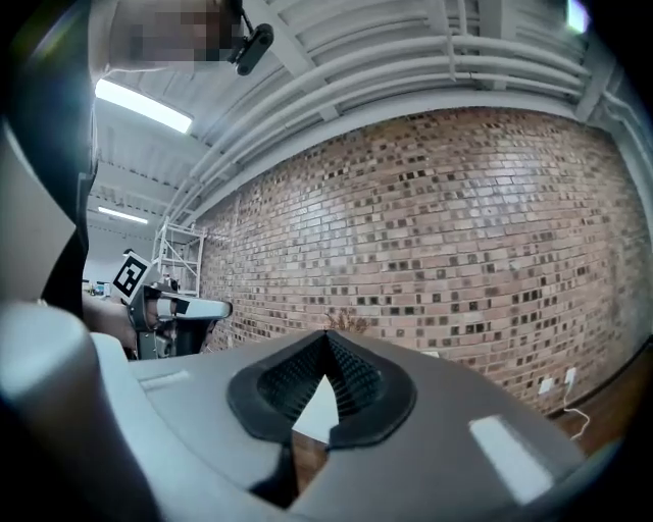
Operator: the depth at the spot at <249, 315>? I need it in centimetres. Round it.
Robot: About 127 cm.
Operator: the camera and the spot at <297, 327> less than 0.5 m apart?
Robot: no
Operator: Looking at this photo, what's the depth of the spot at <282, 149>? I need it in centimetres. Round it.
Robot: The depth is 144 cm.
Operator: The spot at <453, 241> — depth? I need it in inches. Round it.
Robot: That's 26 in.
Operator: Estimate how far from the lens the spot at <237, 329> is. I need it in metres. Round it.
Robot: Roughly 1.34 m from the viewpoint.
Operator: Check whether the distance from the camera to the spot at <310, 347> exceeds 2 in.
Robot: yes
